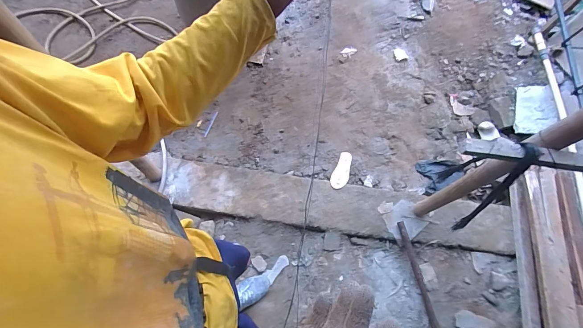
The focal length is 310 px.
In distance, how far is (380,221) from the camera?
1581 mm

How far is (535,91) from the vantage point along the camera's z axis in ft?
7.09

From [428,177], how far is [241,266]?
4.199ft

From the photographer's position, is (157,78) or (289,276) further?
(289,276)

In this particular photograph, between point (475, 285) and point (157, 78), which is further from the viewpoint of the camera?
point (475, 285)

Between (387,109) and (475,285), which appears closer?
(475,285)

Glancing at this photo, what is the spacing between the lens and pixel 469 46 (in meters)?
2.30

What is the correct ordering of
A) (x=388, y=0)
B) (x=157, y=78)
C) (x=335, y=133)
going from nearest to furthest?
(x=157, y=78), (x=335, y=133), (x=388, y=0)

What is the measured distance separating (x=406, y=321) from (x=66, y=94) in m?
1.61

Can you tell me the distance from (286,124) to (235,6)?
4.934ft

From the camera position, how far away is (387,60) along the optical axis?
7.080ft

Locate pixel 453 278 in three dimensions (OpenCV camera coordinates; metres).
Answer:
(0.817, 0.577, 1.539)

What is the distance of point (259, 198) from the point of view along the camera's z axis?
1.62 meters

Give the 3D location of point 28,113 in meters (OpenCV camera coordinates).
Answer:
(-0.223, -0.043, 0.259)

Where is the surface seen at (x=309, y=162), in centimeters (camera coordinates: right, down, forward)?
(10.7, -0.6, 176.5)

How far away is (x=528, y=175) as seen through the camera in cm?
162.9

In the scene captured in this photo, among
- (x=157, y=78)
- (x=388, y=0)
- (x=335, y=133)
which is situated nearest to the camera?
(x=157, y=78)

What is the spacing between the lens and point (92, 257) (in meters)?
0.25

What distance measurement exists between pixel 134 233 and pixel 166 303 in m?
0.10

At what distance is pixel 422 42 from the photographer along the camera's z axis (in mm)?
2246

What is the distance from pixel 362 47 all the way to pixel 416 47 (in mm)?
398

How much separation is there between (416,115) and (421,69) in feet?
1.36

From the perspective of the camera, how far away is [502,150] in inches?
30.08
